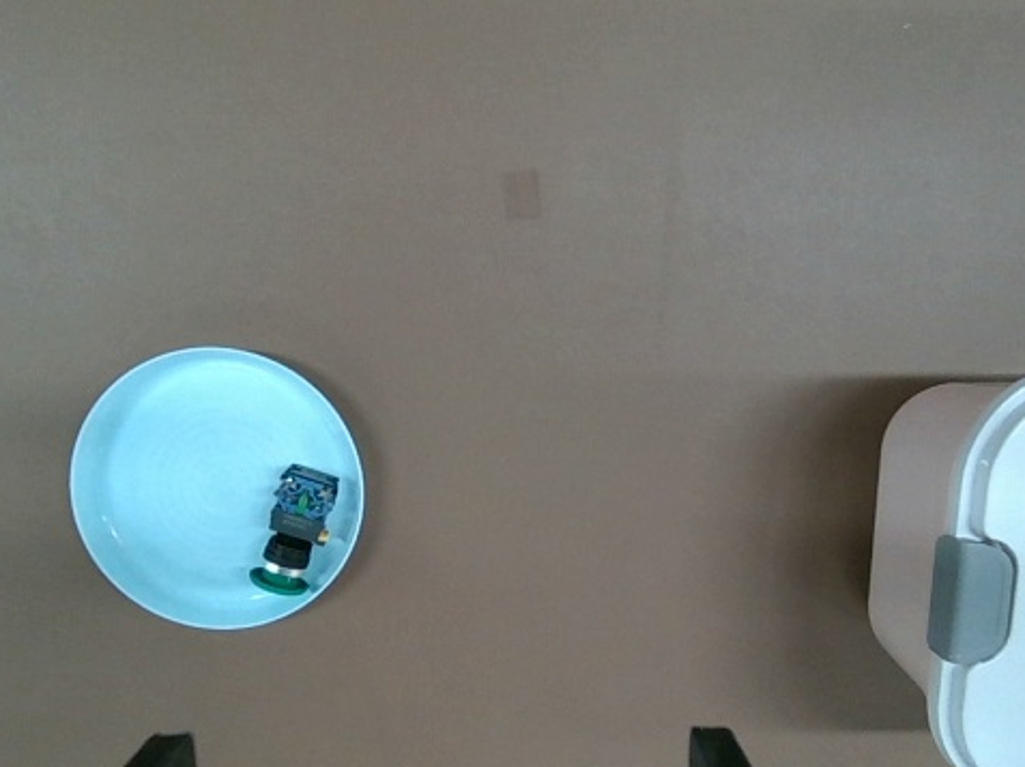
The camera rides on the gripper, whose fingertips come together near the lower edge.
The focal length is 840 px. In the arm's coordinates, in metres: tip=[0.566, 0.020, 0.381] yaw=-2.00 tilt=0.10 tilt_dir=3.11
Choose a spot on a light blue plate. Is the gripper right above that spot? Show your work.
Light blue plate: pixel (175, 473)
Where the gripper would land: (463, 421)
Offset right in the image ~ -0.188 m
Offset up in the image ~ -0.029 m
Image right, in the arm's axes = (cos(yaw), sin(yaw)) = (cos(-2.00), sin(-2.00)) = (-0.416, -0.909)
Image up, in the arm's axes = (-sin(yaw), cos(yaw)) = (0.909, -0.416)
Move = offset right * image right + offset up * image up = -0.188 * (-0.416, -0.909) + (-0.029) * (0.909, -0.416) = (0.052, 0.183) m
Goal = tip + move = (0.566, 0.020) + (0.052, 0.183) = (0.618, 0.203) m
Distance to move = sqrt(0.052**2 + 0.183**2) = 0.190 m
Lined up (within 0.02 m)? 0.190 >= 0.02, so no
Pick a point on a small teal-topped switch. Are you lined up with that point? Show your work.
Small teal-topped switch: pixel (297, 529)
Where the gripper would land: (463, 421)
Offset right in the image ~ -0.105 m
Offset up in the image ~ -0.060 m
Image right, in the arm's axes = (cos(yaw), sin(yaw)) = (cos(-2.00), sin(-2.00)) = (-0.416, -0.909)
Image up, in the arm's axes = (-sin(yaw), cos(yaw)) = (0.909, -0.416)
Move = offset right * image right + offset up * image up = -0.105 * (-0.416, -0.909) + (-0.060) * (0.909, -0.416) = (-0.011, 0.120) m
Goal = tip + move = (0.566, 0.020) + (-0.011, 0.120) = (0.555, 0.140) m
Distance to move = sqrt((-0.011)**2 + 0.120**2) = 0.121 m
Lined up (within 0.02 m)? 0.121 >= 0.02, so no
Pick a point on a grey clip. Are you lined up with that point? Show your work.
Grey clip: pixel (972, 598)
Where the gripper would land: (463, 421)
Offset right in the image ~ 0.251 m
Offset up in the image ~ -0.069 m
Image right, in the arm's axes = (cos(yaw), sin(yaw)) = (cos(-2.00), sin(-2.00)) = (-0.416, -0.909)
Image up, in the arm's axes = (-sin(yaw), cos(yaw)) = (0.909, -0.416)
Move = offset right * image right + offset up * image up = 0.251 * (-0.416, -0.909) + (-0.069) * (0.909, -0.416) = (-0.167, -0.199) m
Goal = tip + move = (0.566, 0.020) + (-0.167, -0.199) = (0.399, -0.179) m
Distance to move = sqrt((-0.167)**2 + (-0.199)**2) = 0.260 m
Lined up (within 0.02 m)? 0.260 >= 0.02, so no
